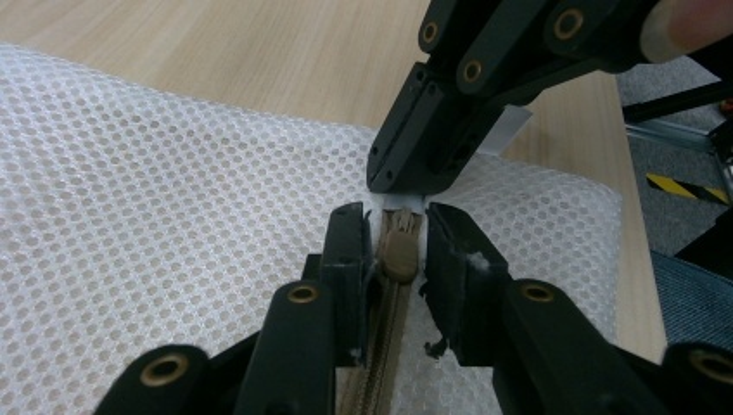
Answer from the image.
> Looking at this photo, what's the depth of the tan zipper slider seen at (x=398, y=251)?
Approximately 9.6 centimeters
> How far would I have to move to get from the tan zipper slider seen at (x=398, y=251) to the point at (x=75, y=19) in a straight line?
Approximately 16.8 centimeters
> So how much further back is the point at (x=75, y=19) than the point at (x=208, y=315), then?
Approximately 5.6 centimeters
> From the camera, how far is the point at (x=104, y=312)?
Approximately 9.8 centimeters
